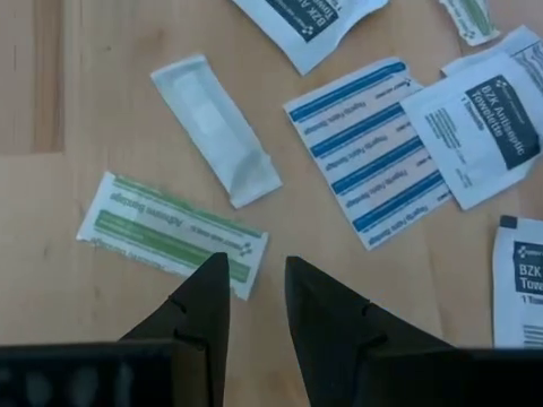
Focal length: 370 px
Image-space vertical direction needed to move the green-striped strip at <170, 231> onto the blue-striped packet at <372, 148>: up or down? up
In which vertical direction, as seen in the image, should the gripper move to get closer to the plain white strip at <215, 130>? up
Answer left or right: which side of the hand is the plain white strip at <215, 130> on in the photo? left
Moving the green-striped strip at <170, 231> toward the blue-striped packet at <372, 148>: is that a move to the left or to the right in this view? right
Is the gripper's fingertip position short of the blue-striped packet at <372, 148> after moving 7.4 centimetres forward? no
